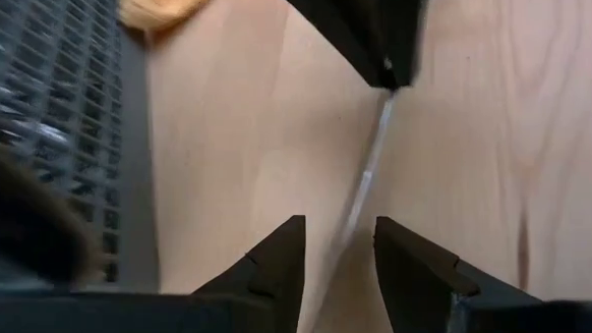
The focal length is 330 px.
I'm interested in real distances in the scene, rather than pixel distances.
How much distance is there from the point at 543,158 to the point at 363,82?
7.1cm

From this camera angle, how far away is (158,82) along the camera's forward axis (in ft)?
0.691

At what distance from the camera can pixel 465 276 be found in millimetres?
62

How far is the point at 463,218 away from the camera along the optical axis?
0.103 m

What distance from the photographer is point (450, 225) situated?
0.340 ft

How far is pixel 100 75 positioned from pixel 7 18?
0.041 metres

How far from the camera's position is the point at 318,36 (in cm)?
16.2

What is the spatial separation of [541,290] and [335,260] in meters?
0.061

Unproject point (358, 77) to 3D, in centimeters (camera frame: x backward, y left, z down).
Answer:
(-14.2, -2.7, -3.8)

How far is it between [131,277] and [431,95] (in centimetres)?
14.0

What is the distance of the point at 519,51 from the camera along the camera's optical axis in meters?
0.114

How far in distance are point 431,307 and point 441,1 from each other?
126 mm

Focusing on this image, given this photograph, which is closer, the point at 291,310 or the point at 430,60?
the point at 291,310

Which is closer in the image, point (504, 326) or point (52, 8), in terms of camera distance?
point (504, 326)

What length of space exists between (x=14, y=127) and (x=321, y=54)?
127 millimetres

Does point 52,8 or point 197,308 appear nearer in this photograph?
point 197,308

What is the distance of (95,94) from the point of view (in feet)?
0.546

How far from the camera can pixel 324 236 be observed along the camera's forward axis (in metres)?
0.121

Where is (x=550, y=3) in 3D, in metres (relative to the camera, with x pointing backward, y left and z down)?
(-0.115, -0.090, -0.058)

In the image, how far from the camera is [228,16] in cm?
20.3

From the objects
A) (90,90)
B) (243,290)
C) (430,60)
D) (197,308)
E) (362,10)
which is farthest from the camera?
(90,90)

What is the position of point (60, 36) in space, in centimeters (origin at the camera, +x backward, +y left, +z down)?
(-16.4, 11.6, -6.4)

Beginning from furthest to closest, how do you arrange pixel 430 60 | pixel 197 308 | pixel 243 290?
pixel 430 60 → pixel 243 290 → pixel 197 308
